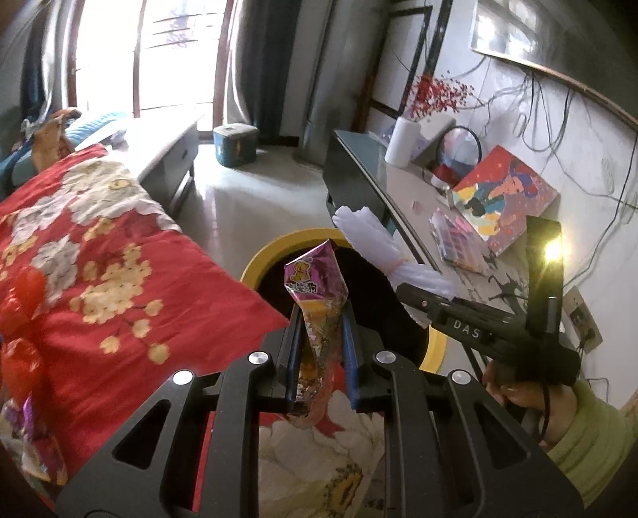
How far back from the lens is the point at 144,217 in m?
0.230
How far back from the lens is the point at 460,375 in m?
0.061
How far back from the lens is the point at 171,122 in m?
0.995
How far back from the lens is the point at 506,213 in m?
0.574
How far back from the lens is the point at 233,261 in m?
0.976
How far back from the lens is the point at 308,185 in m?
1.511
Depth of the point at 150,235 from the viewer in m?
0.216
